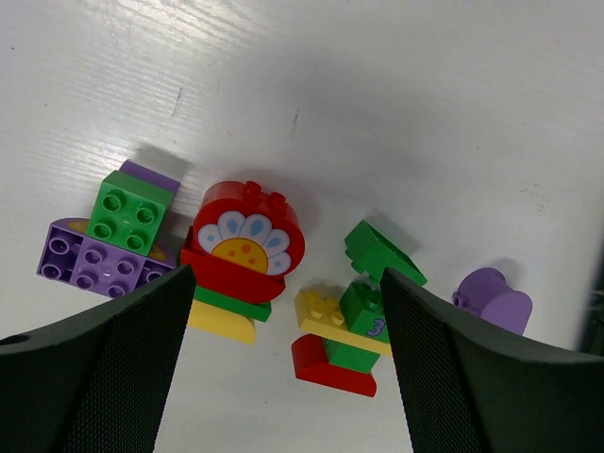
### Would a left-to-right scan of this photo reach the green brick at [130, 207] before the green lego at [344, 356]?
yes

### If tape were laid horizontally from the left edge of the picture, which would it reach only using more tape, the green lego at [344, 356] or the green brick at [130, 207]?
the green lego

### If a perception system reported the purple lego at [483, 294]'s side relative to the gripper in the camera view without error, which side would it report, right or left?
right

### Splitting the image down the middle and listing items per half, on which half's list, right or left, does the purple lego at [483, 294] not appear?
left

